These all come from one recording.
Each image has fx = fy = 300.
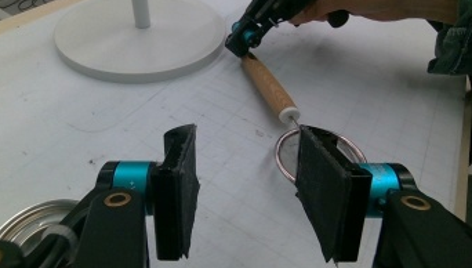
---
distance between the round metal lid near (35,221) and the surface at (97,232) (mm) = 170
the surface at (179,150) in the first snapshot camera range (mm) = 87
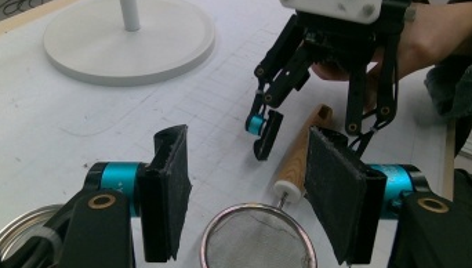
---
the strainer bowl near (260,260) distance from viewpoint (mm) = 201
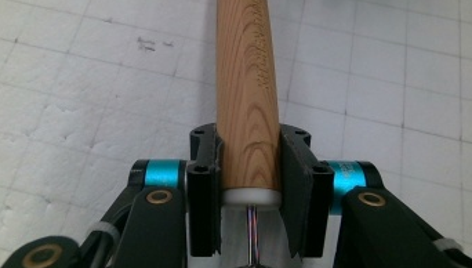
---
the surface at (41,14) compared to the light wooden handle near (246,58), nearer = light wooden handle near (246,58)
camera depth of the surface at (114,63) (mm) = 124
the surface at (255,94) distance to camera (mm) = 86
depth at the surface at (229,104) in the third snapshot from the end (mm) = 302
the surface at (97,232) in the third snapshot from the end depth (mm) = 56
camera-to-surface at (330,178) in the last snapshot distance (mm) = 70
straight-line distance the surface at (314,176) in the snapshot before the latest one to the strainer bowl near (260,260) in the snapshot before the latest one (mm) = 119
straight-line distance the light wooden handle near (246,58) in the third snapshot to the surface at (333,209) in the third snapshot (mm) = 48
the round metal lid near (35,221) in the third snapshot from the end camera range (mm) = 185
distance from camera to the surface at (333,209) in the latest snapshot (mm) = 76
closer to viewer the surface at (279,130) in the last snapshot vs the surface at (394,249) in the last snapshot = surface at (394,249) in the last snapshot
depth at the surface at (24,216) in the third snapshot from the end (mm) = 185
